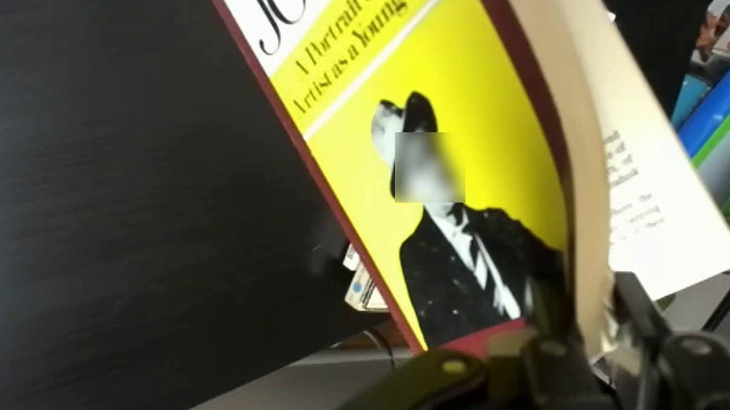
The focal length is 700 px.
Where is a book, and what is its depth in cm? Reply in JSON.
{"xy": [442, 62], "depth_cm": 16.1}
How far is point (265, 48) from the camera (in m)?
0.19
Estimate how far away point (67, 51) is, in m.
0.25
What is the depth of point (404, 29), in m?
0.16
